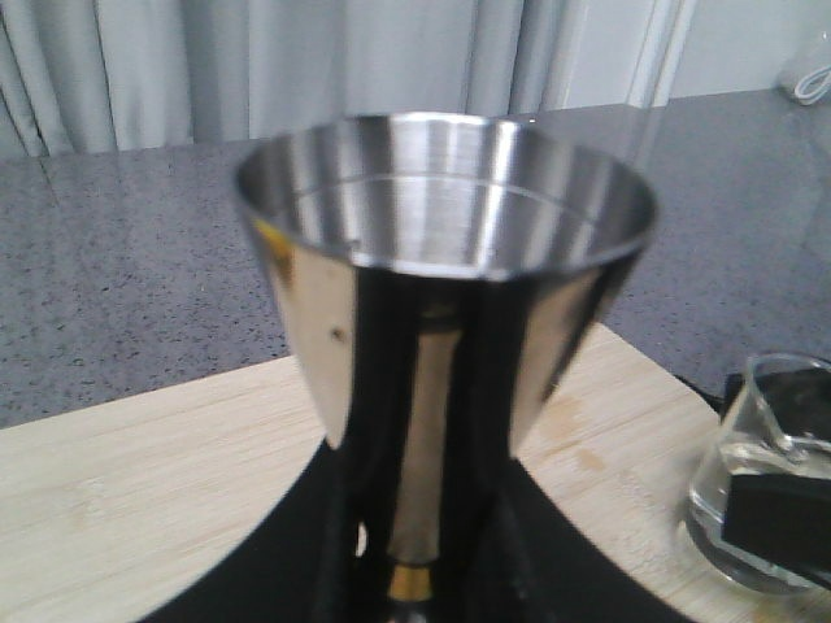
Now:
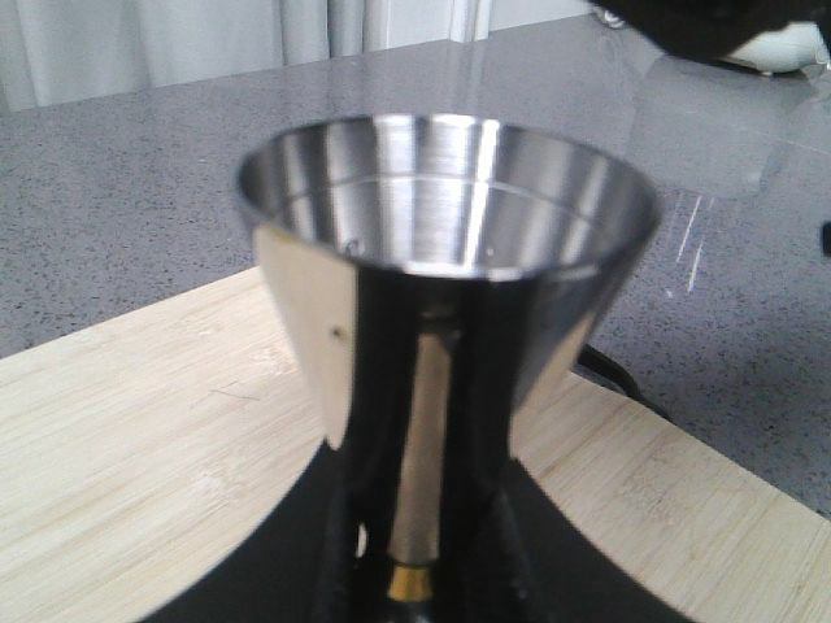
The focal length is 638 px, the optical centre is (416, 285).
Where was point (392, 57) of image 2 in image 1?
[567, 118]
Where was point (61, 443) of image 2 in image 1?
[287, 458]
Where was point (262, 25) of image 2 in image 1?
[452, 80]
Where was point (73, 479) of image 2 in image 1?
hidden
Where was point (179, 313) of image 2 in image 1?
hidden
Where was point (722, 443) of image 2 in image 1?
out of view
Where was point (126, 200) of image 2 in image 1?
hidden
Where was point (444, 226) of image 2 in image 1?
moved
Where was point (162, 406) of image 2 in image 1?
hidden
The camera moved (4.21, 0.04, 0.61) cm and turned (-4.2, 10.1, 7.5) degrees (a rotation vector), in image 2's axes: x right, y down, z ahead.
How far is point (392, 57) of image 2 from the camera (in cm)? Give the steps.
Match in image 1: (567, 118)
Lens distortion: small
Corrected for the turn = (567, 118) rotated by (4.2, -10.1, -7.5) degrees = (428, 60)
Parallax in x = 428 - 392 = 36 px
Pixels from centre = 428 - 416 = 12 px
Depth = (focal length * move right - pixels from centre * move ahead) / parallax = (638 * 4.21 - 12 * 0.61) / 36 = (2685.98 - 7.32) / 36 = 2678.66 / 36 = 74.4 cm
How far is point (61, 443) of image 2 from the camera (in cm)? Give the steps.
Match in image 1: (287, 458)
Lens distortion: small
Corrected for the turn = (287, 458) rotated by (4.2, -10.1, -7.5) degrees = (190, 439)
Parallax in x = 190 - 61 = 129 px
Pixels from centre = 190 - 416 = -226 px
Depth = (focal length * move right - pixels from centre * move ahead) / parallax = (638 * 4.21 - (-226) * 0.61) / 129 = (2685.98 - (-137.86)) / 129 = 2823.84 / 129 = 21.9 cm
